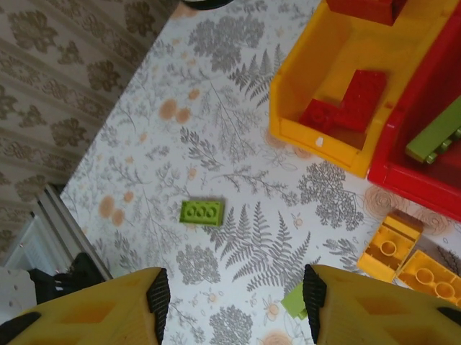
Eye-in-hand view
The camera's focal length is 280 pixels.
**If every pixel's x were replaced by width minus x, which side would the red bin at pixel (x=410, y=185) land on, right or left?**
Left.

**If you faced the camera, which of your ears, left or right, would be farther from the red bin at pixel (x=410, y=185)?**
Right.

